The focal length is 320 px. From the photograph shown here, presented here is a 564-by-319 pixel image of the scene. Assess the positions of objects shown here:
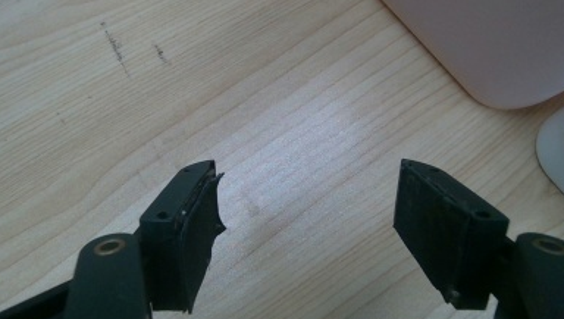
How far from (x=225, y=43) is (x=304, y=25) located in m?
0.04

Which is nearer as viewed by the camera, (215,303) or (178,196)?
(178,196)

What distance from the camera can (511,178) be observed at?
149mm

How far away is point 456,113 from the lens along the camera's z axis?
0.16m

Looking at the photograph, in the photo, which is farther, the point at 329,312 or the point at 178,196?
the point at 329,312

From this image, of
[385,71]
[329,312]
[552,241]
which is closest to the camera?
[552,241]

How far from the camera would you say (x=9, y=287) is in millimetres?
147

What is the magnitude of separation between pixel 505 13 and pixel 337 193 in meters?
0.10

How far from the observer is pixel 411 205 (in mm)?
94

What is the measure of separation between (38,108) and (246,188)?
0.408 ft

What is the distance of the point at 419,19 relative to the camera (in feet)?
0.52

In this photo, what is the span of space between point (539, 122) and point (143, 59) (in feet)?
0.67

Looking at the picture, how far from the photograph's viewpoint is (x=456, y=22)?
142 mm

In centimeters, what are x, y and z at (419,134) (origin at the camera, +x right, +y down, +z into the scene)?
(6.7, -1.2, 15.6)

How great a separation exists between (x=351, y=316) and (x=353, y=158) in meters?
0.07

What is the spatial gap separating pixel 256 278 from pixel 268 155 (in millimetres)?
58

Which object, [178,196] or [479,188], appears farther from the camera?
[479,188]

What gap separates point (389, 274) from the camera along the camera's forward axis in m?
0.14

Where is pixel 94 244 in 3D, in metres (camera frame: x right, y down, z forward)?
(-0.039, 0.018, 0.065)

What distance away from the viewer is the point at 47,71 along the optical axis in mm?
176

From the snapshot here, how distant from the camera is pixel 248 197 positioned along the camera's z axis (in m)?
0.15

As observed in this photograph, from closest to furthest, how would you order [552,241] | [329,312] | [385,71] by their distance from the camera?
[552,241] → [329,312] → [385,71]

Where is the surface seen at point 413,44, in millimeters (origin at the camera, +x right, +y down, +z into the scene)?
(69, -60, 169)
